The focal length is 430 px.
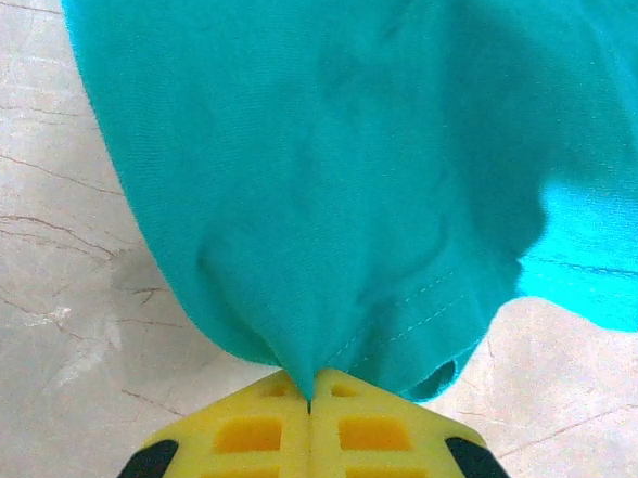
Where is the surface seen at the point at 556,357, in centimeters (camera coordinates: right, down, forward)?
(8.0, 4.0, 14.6)

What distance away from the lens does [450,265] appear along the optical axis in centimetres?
12.5

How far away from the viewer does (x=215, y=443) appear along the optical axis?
0.065 meters

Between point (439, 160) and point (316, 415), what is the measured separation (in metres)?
0.080

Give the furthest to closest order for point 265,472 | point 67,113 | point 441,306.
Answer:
point 441,306, point 67,113, point 265,472

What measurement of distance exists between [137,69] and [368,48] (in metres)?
0.057

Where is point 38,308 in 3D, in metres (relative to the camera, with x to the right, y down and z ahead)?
(-0.070, 0.017, 0.103)

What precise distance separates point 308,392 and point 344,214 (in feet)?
0.160

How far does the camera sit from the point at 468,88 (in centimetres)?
11.5

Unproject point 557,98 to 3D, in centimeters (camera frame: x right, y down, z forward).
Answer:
(6.0, -3.6, 10.8)

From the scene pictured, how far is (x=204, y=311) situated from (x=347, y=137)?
58mm

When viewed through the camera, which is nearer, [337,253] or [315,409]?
[315,409]

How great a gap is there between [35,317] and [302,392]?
0.239ft

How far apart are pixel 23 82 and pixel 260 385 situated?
0.086 meters

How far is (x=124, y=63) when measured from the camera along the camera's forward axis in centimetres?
9.5

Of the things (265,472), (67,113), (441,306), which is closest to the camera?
(265,472)

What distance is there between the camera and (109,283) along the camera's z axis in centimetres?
10.7

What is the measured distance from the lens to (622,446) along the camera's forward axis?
16.0cm

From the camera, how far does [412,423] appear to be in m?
0.068

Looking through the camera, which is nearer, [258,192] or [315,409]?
[315,409]

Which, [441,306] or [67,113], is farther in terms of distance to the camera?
[441,306]

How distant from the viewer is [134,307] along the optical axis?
109 mm

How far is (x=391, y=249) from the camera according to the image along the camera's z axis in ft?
0.389
